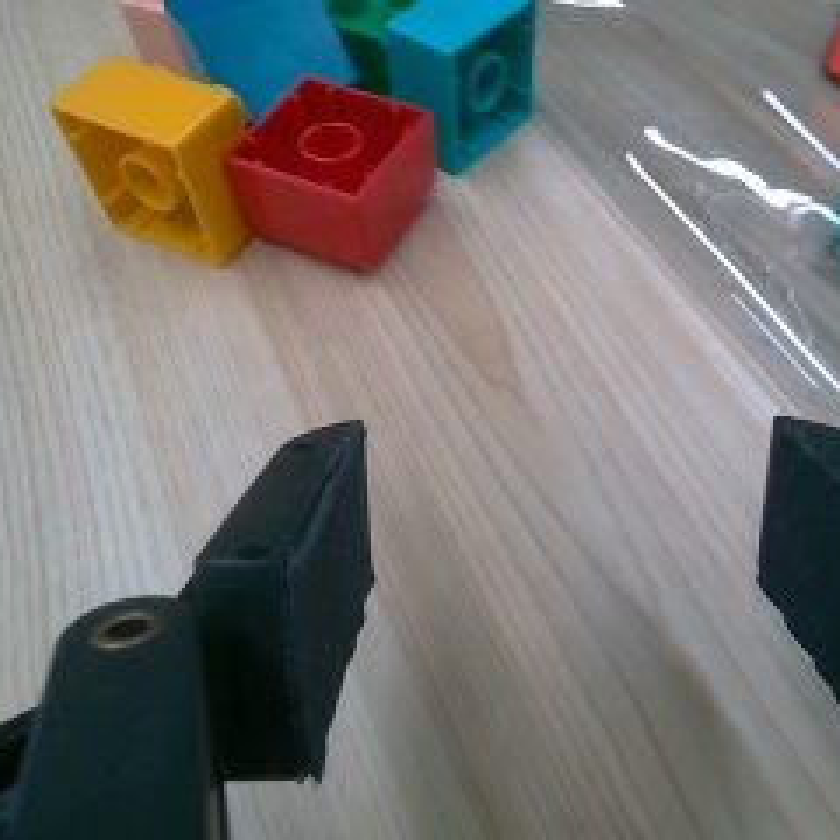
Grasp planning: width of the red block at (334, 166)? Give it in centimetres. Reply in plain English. Roughly 3.9 cm.
